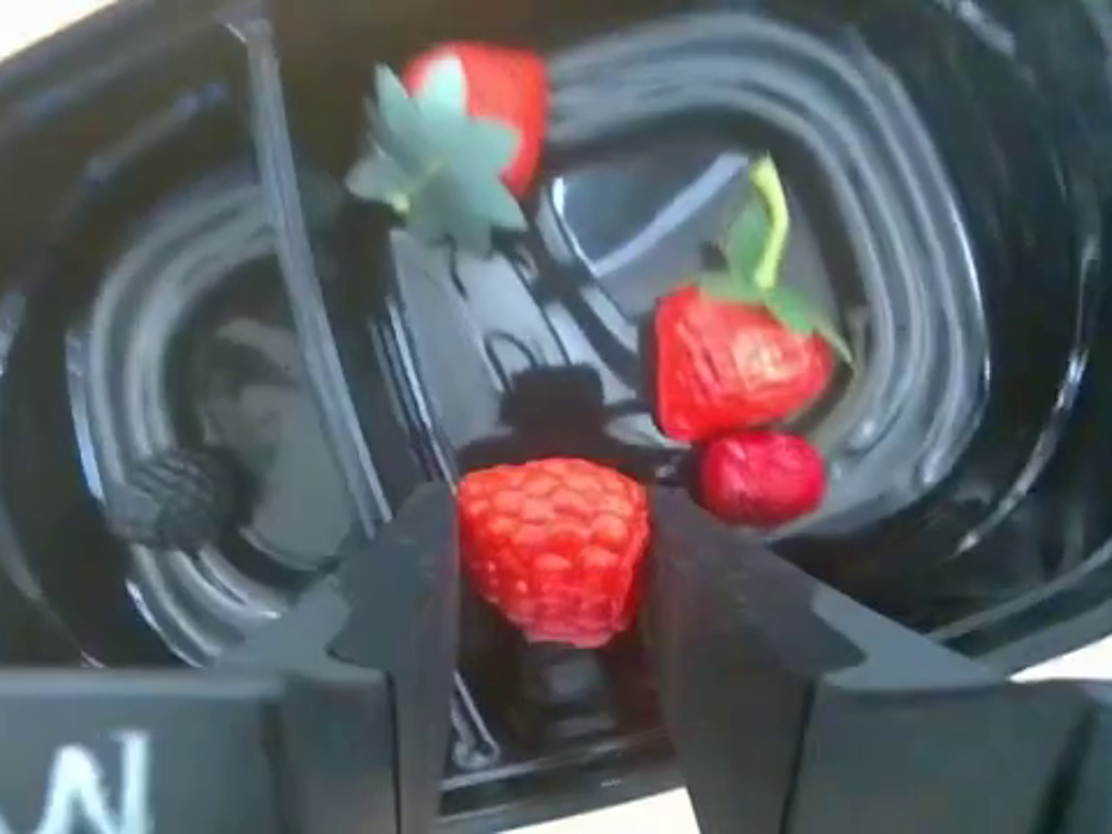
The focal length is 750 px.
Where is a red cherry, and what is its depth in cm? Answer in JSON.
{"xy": [763, 473], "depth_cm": 13.2}
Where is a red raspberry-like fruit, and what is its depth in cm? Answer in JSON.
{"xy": [554, 545], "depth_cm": 9.6}
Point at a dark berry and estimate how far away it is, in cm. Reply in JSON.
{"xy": [170, 492], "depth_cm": 15.4}
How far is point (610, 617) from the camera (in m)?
0.098
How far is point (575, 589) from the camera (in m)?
0.096
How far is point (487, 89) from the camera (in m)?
0.139
